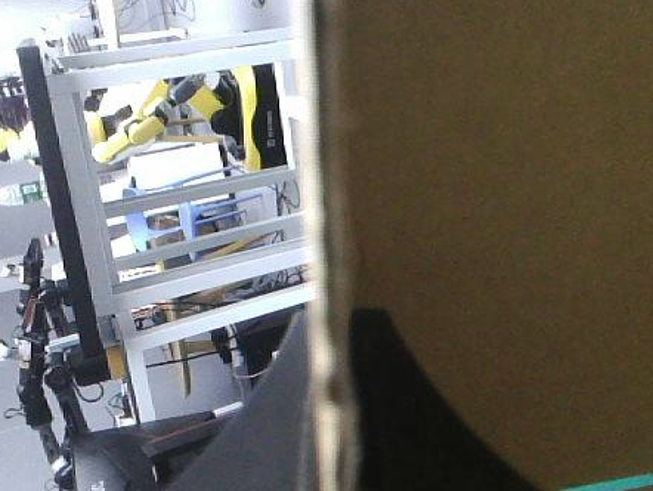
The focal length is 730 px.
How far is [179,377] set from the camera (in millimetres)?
2425

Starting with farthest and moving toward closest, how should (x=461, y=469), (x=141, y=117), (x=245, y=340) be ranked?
(x=141, y=117)
(x=245, y=340)
(x=461, y=469)

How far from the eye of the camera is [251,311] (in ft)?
7.228

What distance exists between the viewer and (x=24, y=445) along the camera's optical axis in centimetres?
392.8

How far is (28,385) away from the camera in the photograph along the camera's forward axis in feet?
6.168

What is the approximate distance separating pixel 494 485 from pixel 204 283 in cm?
206.2

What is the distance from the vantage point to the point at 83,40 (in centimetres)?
442.8

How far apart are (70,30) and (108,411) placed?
122.87 inches

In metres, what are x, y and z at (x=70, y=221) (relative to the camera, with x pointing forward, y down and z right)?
(1.751, -0.060, -0.607)

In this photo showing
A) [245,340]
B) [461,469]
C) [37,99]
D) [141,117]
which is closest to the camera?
[461,469]

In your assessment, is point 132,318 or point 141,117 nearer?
point 132,318

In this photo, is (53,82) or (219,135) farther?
(219,135)

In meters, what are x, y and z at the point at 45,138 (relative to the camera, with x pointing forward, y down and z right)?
(1.672, -0.246, -0.642)

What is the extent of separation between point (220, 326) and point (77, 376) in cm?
45.2

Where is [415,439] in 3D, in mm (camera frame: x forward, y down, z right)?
(81, 21, 10)

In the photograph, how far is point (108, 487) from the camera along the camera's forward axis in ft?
5.869

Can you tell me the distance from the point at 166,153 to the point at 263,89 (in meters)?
0.779

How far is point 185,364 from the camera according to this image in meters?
2.421

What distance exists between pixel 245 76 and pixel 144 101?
48.9cm

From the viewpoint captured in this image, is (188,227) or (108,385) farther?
(188,227)

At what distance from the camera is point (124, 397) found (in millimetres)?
2052

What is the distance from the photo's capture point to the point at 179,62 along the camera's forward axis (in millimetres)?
1884
